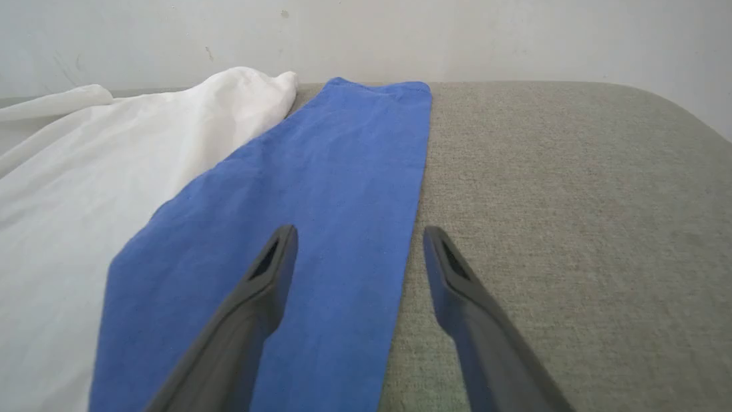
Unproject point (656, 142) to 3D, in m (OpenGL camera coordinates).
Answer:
(0.219, 0.048, -0.243)

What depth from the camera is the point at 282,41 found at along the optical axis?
0.447 m

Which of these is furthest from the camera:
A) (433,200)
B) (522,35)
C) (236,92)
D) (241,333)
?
(522,35)

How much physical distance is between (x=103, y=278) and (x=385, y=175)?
153 mm

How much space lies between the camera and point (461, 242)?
16.8 cm

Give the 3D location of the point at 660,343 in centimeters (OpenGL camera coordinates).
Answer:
(11.8, -5.5, -13.1)

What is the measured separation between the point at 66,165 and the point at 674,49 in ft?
2.185

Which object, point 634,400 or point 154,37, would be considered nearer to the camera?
point 634,400

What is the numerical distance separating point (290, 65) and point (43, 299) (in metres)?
0.413

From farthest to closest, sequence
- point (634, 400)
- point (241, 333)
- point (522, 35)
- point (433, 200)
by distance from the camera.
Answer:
point (522, 35)
point (433, 200)
point (634, 400)
point (241, 333)

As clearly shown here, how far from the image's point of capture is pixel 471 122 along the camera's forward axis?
0.858 ft

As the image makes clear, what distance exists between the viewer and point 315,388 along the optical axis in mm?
119

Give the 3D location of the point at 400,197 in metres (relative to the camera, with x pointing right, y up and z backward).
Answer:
(0.019, 0.005, -0.187)

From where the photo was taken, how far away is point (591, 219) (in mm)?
179

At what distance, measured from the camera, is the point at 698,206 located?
0.618ft

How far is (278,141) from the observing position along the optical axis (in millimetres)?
225

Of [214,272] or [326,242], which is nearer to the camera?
[214,272]

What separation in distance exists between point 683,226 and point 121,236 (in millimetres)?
299

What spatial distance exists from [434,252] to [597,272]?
4.18 inches

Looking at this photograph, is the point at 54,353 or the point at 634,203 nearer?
the point at 54,353

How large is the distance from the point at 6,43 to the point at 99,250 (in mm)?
603

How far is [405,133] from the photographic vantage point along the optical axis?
24.1cm

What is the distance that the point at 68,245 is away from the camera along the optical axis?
6.49 inches
